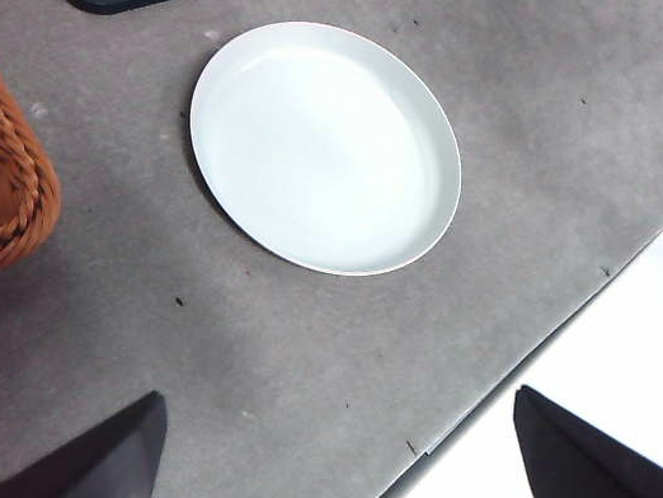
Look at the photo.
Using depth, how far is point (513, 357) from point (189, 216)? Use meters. Roughly 0.231 meters.
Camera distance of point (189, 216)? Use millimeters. I'd estimate 346 millimeters.
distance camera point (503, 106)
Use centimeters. 47.6 centimeters from the camera.
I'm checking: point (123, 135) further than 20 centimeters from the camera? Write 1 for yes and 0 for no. 1
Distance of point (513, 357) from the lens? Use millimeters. 387 millimeters.
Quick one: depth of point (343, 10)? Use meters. The camera is 0.453 meters from point (343, 10).
